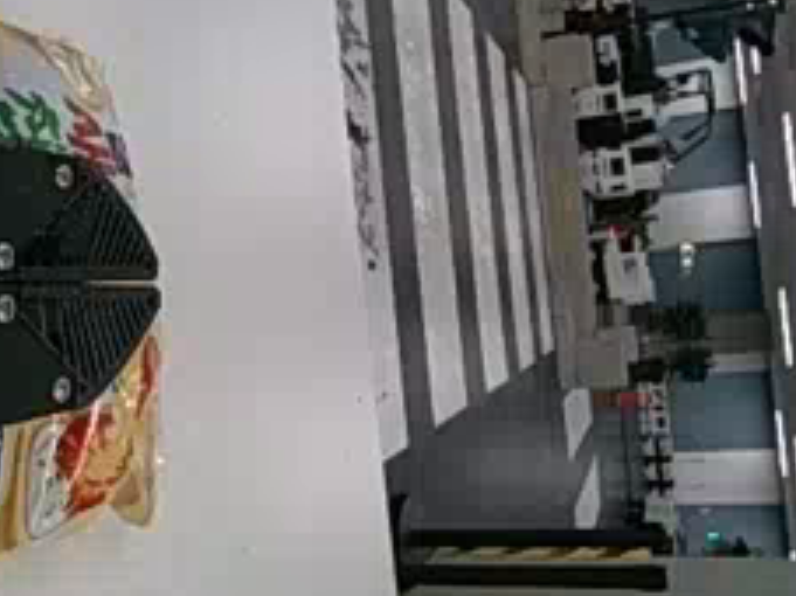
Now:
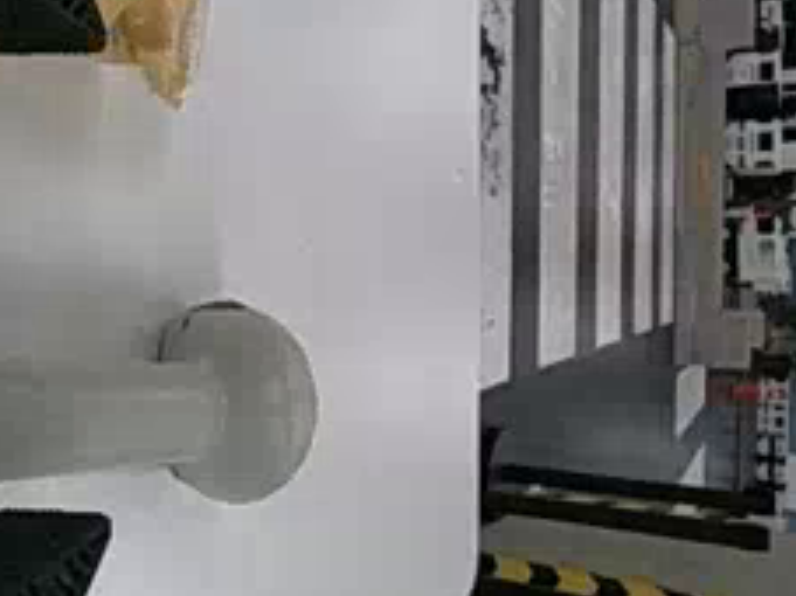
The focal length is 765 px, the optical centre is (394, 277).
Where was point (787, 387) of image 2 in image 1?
[663, 388]
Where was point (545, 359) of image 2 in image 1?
[439, 417]
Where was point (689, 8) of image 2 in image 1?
[534, 53]
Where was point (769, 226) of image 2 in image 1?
[629, 244]
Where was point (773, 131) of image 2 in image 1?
[622, 156]
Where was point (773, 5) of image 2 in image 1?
[608, 41]
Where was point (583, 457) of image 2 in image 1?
[487, 501]
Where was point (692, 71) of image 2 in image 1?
[544, 112]
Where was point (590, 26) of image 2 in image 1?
[447, 87]
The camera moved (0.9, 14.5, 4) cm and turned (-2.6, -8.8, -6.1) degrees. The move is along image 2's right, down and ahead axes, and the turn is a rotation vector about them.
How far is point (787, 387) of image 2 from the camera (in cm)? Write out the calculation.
Same point in image 1: (663, 388)
Lens distortion: small
Corrected for the turn = (663, 388) rotated by (2.6, 8.8, 6.1) degrees = (788, 395)
Disparity in y = 395 - 387 = 8 px, too small to triangulate
Depth by eye ≈ 1304.0 cm
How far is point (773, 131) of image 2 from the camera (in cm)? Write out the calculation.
Same point in image 1: (622, 156)
Lens distortion: small
Corrected for the turn = (622, 156) rotated by (2.6, 8.8, 6.1) degrees = (774, 145)
Disparity in y = 145 - 131 = 14 px
Pixels from centre = 145 - 277 = -132 px
Depth = (focal length * move down - pixels from centre * move ahead) / disparity = (765 * 14.5 - (-132) * 4) / 14 = (11092.5 - (-528)) / 14 = 11620.5 / 14 = 830.0 cm
